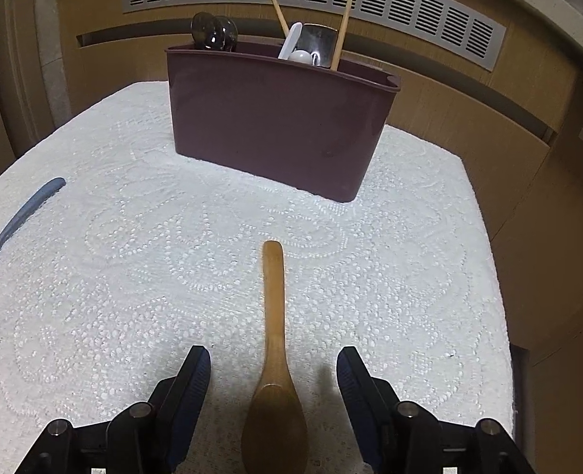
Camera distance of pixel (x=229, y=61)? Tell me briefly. The camera is 188 mm from pixel (x=229, y=61).
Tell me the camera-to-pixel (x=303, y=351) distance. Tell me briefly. Depth: 149 mm.
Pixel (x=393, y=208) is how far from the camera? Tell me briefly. 253 mm.
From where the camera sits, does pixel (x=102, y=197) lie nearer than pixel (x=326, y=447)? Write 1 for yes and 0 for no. 0
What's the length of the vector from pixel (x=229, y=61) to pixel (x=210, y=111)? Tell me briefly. About 49 mm.
